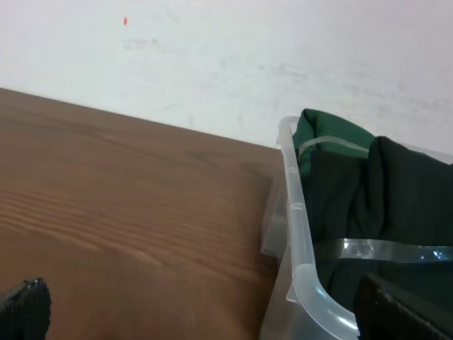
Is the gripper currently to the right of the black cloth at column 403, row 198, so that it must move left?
nope

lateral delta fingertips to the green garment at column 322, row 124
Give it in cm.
right 13

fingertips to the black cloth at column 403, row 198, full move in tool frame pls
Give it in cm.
right 14; down 3; forward 12

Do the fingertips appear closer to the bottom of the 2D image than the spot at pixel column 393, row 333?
nope

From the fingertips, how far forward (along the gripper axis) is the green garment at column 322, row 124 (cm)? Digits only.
25

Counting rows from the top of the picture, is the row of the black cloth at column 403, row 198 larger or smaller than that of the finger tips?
smaller

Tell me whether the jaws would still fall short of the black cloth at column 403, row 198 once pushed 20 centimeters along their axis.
nope

